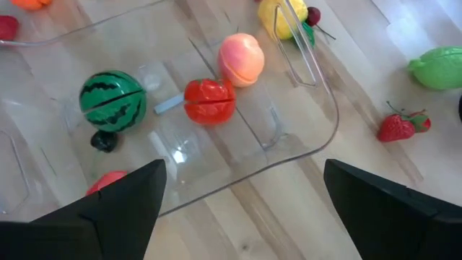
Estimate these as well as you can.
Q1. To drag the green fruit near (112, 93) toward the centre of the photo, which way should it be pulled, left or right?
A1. Right.

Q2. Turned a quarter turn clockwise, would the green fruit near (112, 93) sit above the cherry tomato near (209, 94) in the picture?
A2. Yes.

